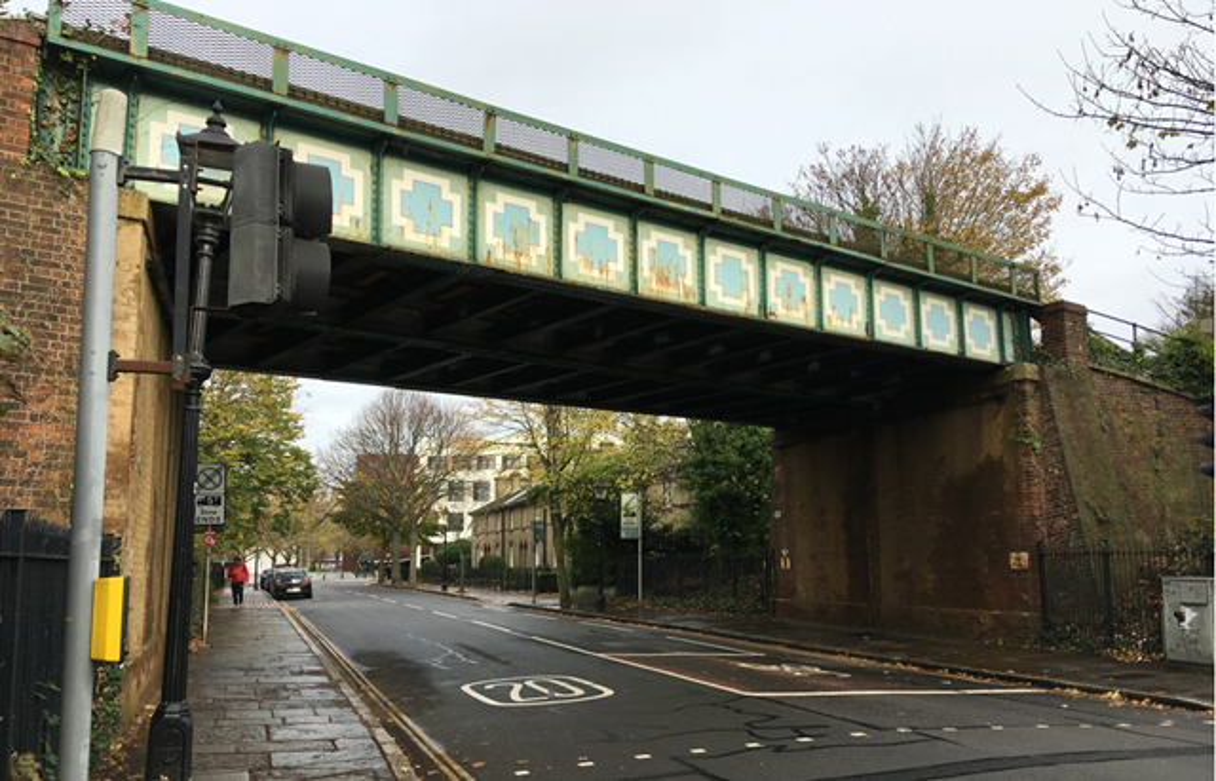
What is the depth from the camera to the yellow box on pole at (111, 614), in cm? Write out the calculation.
Edge pixels: (110, 576), (107, 662)
Physical size across the view: about 35.9 cm
Size in pixels = sqrt((110 - 107)^2 + (662 - 576)^2) = 86 px
Focal length: about 930 px
Depth = focal length * physical size / size in pixels = 930 * 35.9 / 86 = 388.2 cm
